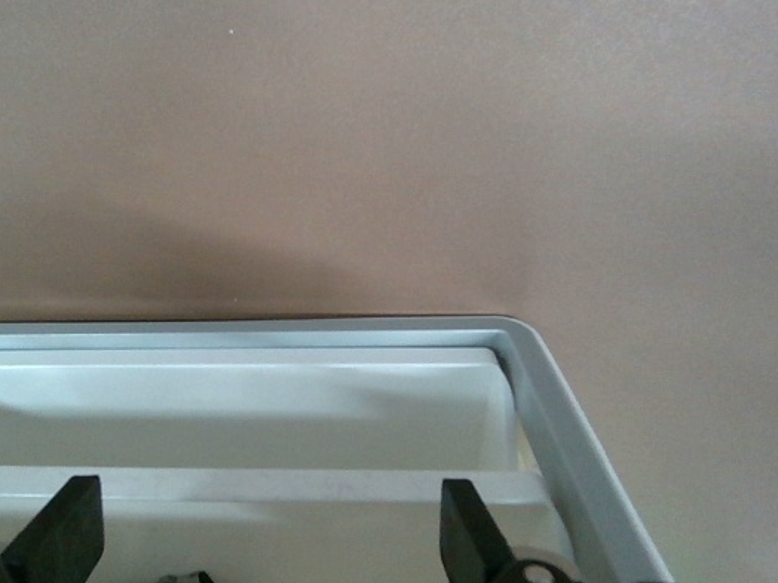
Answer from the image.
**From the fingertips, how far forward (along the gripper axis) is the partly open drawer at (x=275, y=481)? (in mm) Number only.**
12

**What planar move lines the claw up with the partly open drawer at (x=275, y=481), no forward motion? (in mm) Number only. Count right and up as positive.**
(+0, +3)

